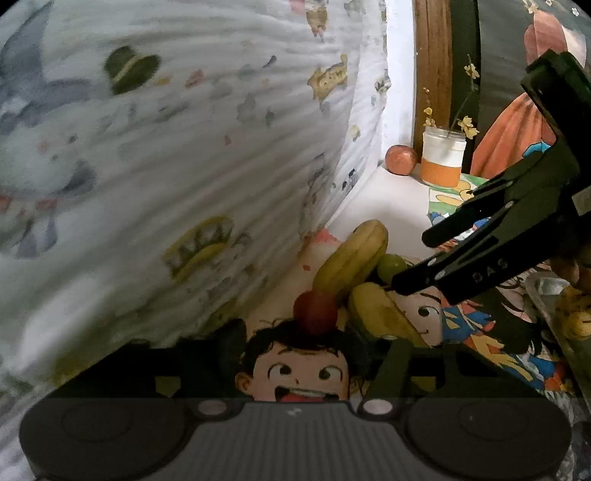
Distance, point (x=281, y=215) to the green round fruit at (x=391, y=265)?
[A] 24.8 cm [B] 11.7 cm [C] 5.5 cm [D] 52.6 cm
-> B
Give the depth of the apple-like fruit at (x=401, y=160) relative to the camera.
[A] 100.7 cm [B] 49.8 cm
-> B
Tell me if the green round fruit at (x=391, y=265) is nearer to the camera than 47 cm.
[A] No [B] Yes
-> B
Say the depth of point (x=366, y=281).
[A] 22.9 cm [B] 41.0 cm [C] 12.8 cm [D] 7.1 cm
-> A
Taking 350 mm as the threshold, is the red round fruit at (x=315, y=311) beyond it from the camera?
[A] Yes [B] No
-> B
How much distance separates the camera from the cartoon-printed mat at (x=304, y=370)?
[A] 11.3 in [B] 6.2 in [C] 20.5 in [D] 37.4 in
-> B
